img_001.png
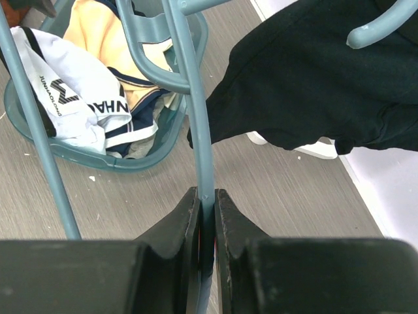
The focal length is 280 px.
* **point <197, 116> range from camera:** 4.3 inches
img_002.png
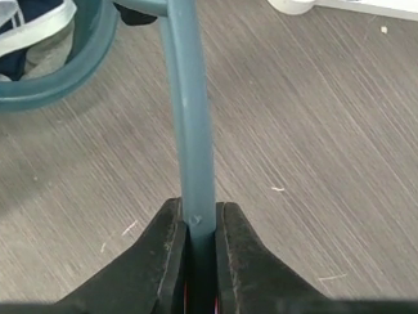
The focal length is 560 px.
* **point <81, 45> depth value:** 16.9 inches
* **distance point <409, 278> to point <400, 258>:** 0.8 inches
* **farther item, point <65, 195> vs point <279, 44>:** point <279, 44>
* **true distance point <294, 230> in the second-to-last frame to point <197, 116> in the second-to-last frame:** 20.1 inches
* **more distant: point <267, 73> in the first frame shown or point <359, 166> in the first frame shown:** point <359, 166> in the first frame shown
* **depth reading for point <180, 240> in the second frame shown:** 4.4 inches
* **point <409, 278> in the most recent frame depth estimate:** 20.4 inches
